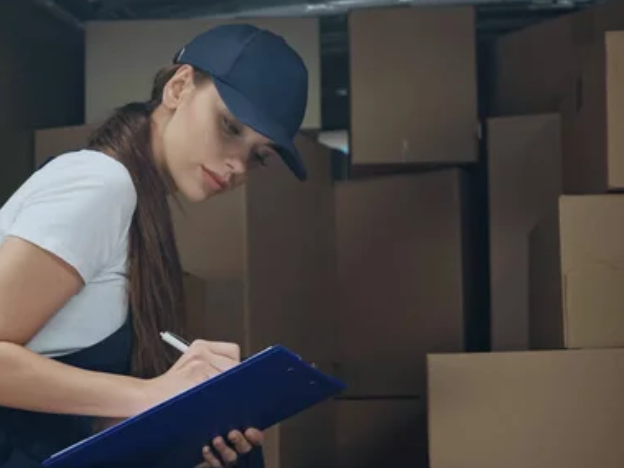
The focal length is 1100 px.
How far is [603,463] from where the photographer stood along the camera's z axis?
56.0 inches

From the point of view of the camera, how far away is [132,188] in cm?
102

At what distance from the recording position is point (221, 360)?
1022 millimetres

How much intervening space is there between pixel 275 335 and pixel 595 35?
75 cm

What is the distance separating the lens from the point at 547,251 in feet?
5.68

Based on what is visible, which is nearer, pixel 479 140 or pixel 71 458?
pixel 71 458

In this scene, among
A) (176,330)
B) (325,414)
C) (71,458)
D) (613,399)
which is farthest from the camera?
(325,414)

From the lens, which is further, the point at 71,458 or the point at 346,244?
the point at 346,244

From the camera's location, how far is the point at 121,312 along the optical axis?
1.05 metres

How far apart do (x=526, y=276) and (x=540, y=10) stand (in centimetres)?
52

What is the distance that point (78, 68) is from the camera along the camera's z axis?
213 centimetres

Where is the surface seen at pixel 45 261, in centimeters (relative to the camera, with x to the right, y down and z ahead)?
(-23, 2, 94)

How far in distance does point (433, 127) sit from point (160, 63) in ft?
1.60

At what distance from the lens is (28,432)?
0.98 m

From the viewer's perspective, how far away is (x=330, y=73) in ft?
7.31

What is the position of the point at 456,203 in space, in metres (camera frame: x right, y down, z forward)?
(0.25, -0.05, 1.93)

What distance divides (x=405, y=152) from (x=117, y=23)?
0.56 metres

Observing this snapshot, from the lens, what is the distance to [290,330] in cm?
174

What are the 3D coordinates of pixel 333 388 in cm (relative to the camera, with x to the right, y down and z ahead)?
(2, 15, 108)

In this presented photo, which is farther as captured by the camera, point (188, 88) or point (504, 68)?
point (504, 68)

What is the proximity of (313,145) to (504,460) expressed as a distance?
2.18 feet

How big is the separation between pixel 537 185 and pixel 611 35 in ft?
1.44

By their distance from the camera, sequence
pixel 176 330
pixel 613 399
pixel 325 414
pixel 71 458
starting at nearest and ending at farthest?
pixel 71 458 < pixel 176 330 < pixel 613 399 < pixel 325 414
